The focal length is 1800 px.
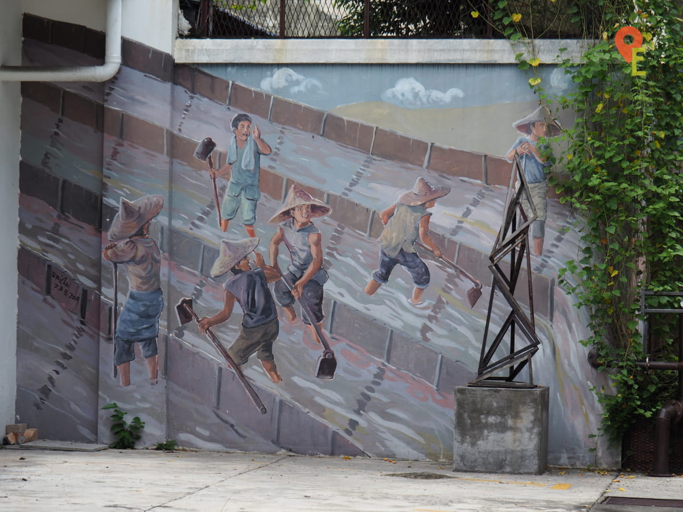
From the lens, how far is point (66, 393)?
1944 centimetres

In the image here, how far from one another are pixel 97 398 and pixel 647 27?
23.1 ft

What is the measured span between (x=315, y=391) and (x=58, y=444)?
9.17ft

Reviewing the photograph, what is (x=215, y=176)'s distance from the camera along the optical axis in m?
19.0

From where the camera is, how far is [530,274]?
1700 centimetres

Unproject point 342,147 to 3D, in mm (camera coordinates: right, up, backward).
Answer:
(9, 1119, -18500)

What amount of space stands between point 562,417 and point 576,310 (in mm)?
1055

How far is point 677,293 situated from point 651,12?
2.69 m

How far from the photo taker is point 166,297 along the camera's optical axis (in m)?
19.0

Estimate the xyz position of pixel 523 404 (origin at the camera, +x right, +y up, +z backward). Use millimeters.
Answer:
(1674, -1360, -16531)

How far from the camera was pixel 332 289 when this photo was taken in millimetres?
18547

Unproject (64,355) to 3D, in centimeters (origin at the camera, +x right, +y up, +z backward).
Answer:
(-299, -108, -1944)

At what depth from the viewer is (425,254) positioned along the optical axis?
59.7ft

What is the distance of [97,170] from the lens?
764 inches

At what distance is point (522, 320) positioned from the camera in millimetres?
17031

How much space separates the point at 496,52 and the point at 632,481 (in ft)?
15.0

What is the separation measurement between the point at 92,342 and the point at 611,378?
5.60 m

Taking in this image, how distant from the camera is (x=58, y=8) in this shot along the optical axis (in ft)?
63.8
